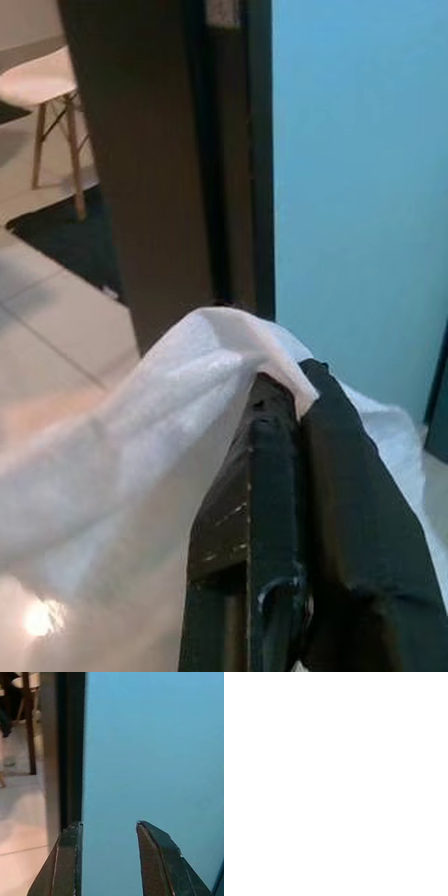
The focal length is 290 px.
| camera-to-point at (203, 796) distance | 664 mm. |
| camera-to-point at (150, 692) distance | 471 mm. |
| the point at (79, 826) depth estimate | 98 mm. |
| more distant of the point at (150, 688) / the point at (157, 865) | The point at (150, 688). |
| the point at (54, 884) ↔ the point at (157, 865) distance | 29 mm. |
